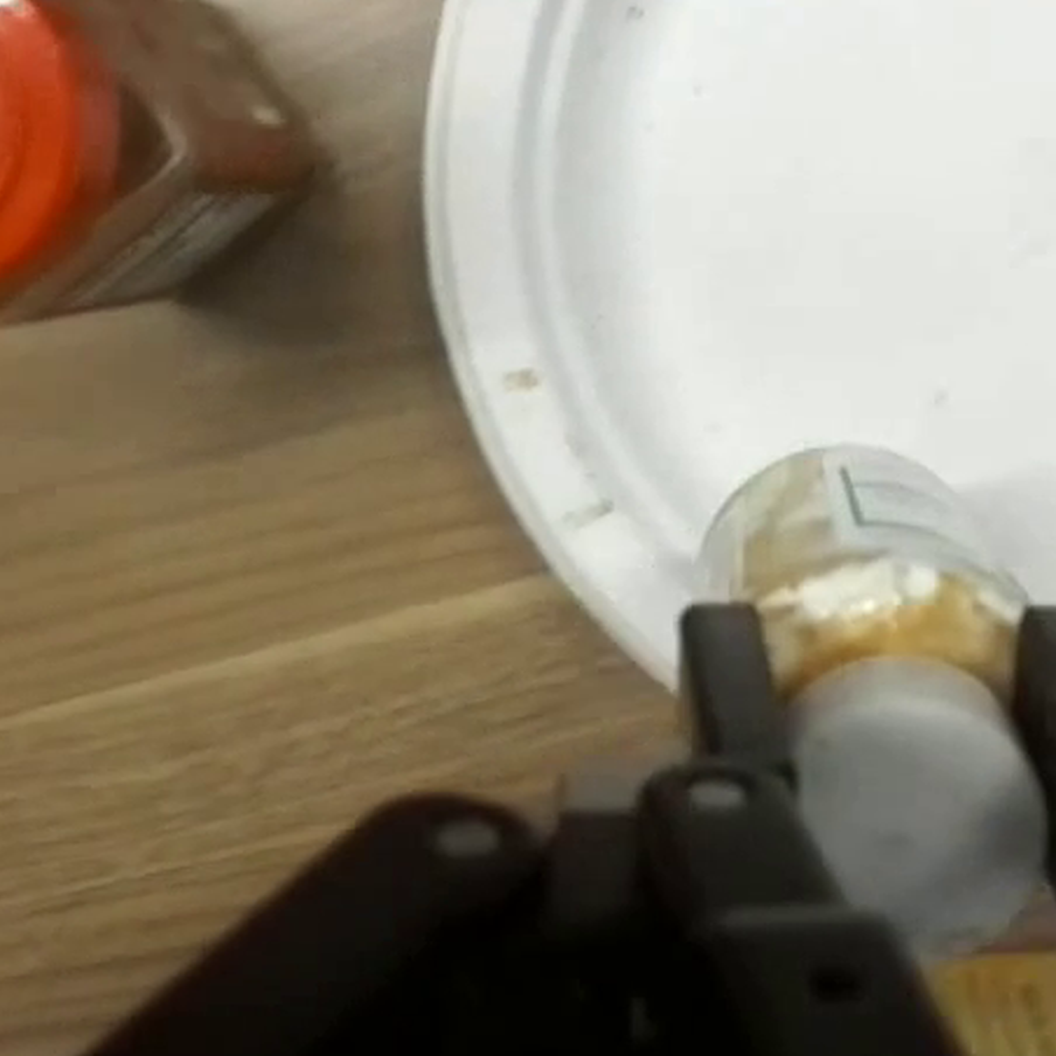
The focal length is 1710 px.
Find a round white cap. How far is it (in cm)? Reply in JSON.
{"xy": [916, 781], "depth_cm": 15.5}
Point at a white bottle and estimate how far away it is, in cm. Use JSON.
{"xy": [844, 547], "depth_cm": 18.3}
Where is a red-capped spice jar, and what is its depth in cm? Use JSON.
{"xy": [24, 139], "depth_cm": 20.7}
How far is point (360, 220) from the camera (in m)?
0.313
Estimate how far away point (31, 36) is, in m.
0.205
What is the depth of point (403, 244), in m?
0.313
